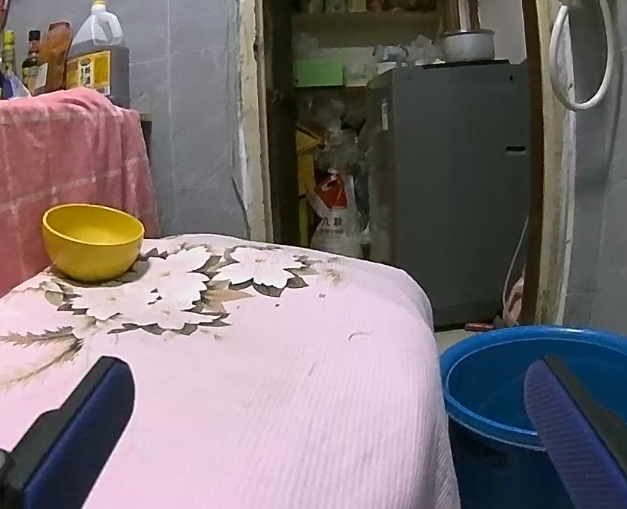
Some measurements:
the blue bucket near (496, 475) observed depth: 360 mm
the spot at pixel (368, 440) camera depth: 279 mm
depth at the spot at pixel (184, 133): 962 mm
the spot at pixel (572, 398) depth value: 86 mm
